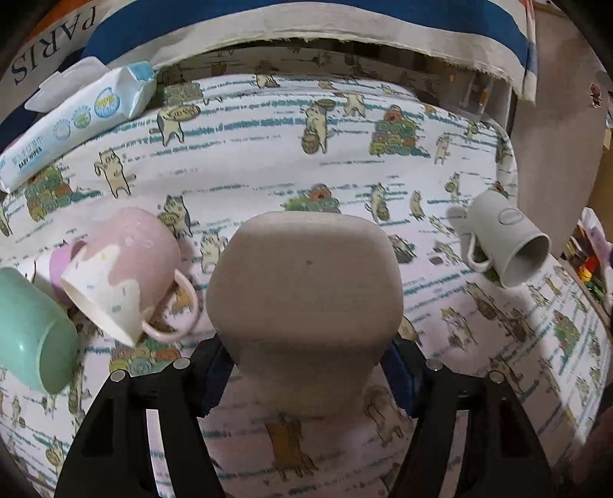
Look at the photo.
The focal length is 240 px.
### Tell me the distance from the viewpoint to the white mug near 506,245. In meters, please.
Roughly 0.183 m

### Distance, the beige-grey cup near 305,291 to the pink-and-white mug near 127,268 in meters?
Roughly 0.134 m

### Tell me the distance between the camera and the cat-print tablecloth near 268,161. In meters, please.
Roughly 0.208 m

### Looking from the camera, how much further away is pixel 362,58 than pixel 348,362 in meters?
Roughly 0.216 m

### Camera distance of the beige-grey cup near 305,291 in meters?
Roughly 0.070 m

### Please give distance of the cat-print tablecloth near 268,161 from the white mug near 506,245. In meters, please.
Roughly 0.262 m

